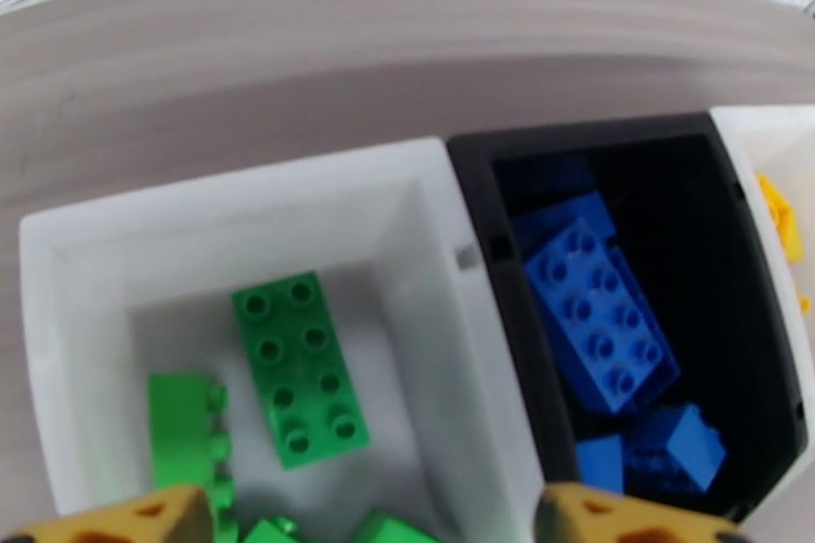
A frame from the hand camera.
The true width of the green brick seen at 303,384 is 0.03 metres.
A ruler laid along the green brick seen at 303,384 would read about 0.06 metres.
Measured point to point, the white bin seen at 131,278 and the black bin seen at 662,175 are 0.20 metres apart.
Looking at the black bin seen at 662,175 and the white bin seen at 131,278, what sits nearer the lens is the white bin.
